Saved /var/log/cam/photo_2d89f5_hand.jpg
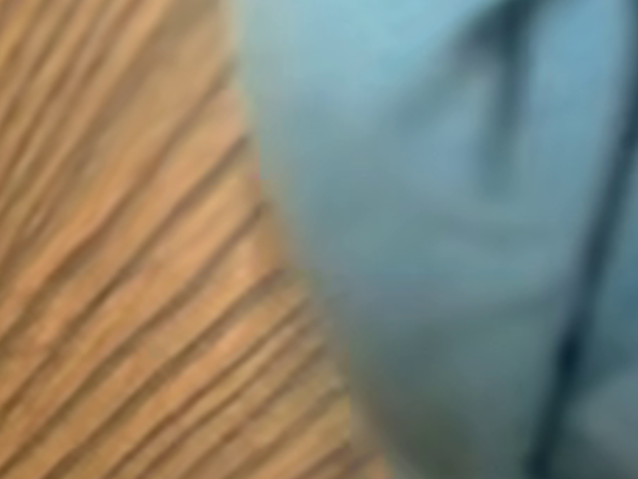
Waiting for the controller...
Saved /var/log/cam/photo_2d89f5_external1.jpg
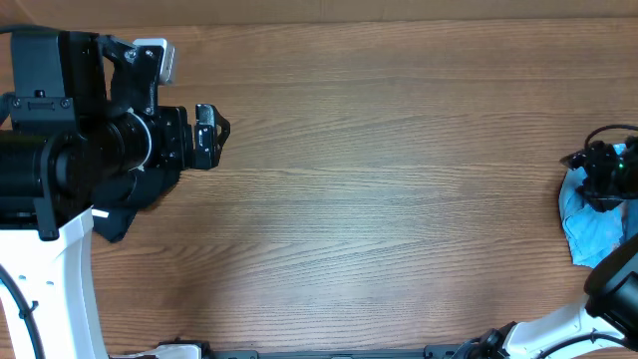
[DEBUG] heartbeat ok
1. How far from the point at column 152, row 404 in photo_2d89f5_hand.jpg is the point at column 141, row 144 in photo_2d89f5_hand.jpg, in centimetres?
about 5.2 cm
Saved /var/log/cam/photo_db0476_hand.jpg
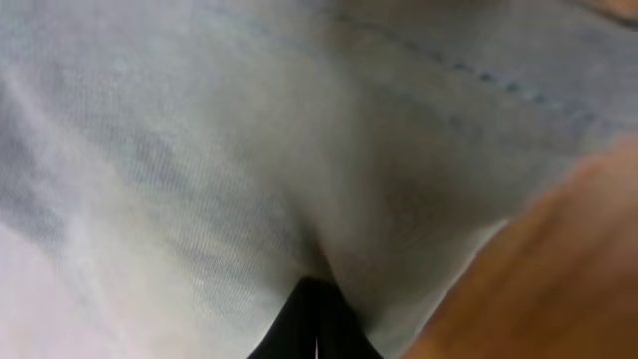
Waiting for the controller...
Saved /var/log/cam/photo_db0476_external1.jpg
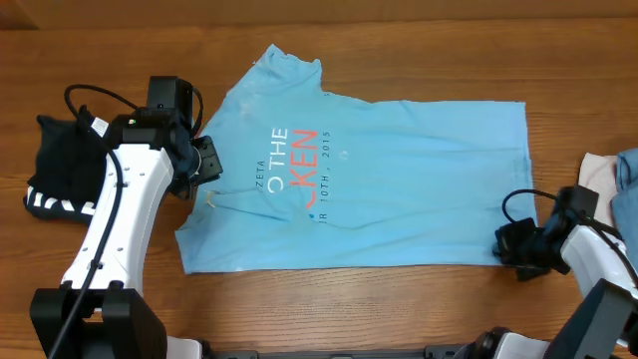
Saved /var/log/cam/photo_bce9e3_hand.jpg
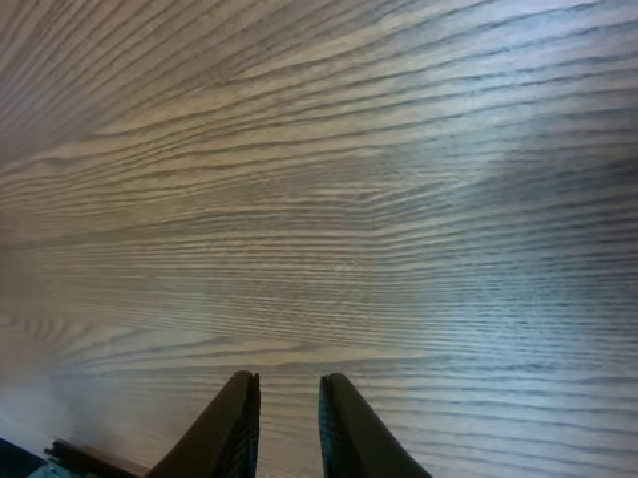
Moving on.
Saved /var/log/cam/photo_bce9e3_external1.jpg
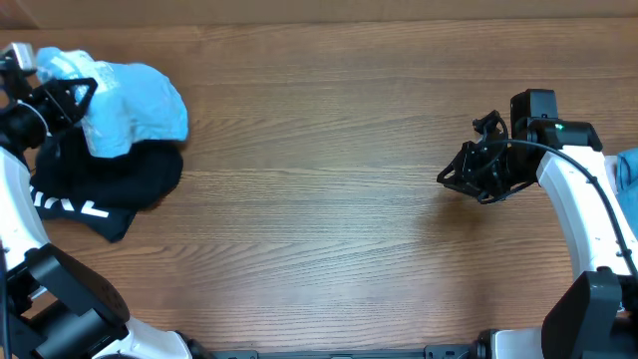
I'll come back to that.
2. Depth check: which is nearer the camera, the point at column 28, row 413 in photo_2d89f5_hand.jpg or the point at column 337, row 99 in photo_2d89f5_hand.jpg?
the point at column 337, row 99 in photo_2d89f5_hand.jpg
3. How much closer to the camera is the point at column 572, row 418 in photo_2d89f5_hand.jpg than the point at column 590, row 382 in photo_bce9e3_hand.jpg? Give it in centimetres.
4.7 cm
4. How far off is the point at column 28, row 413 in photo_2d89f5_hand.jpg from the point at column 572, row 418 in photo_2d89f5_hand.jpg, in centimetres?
about 10.6 cm
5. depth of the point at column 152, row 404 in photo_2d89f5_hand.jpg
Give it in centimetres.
about 17.5 cm
